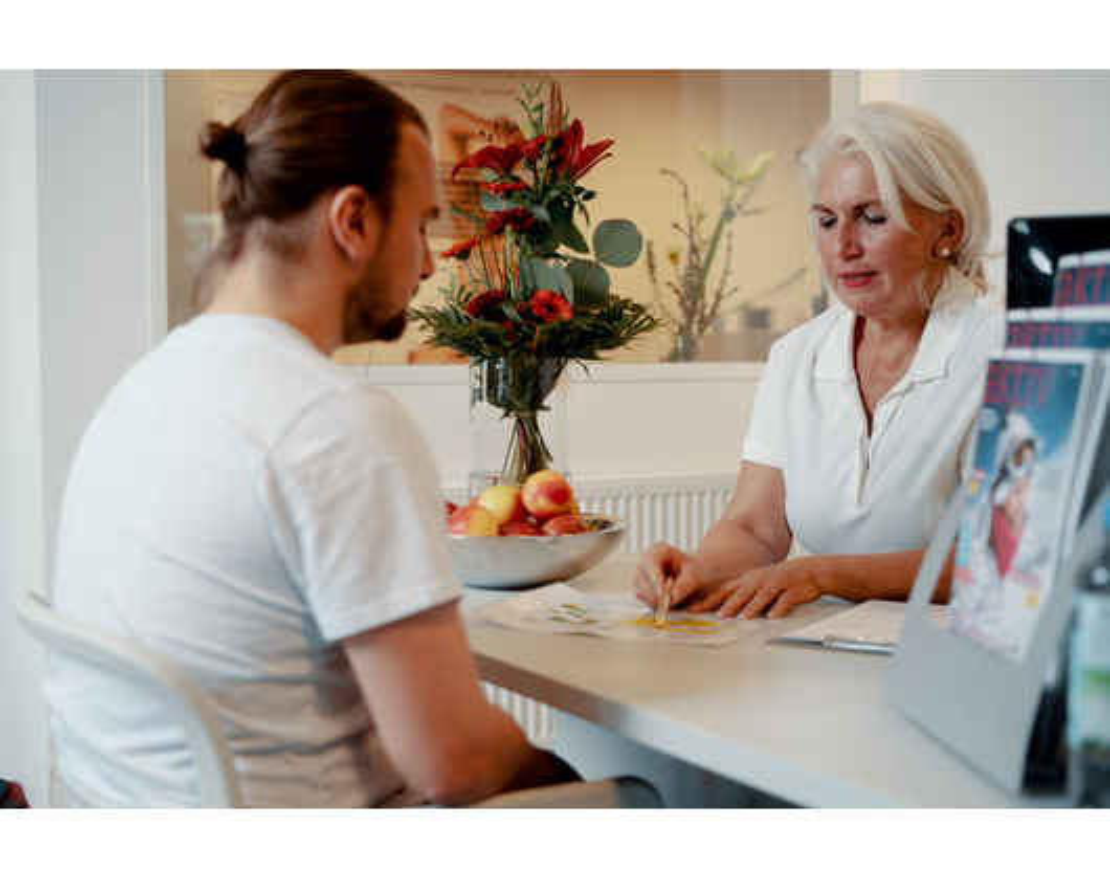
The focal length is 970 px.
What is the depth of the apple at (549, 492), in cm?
149.2
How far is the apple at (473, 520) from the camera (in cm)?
143.8
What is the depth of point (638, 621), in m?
1.254
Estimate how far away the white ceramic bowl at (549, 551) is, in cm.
144.0
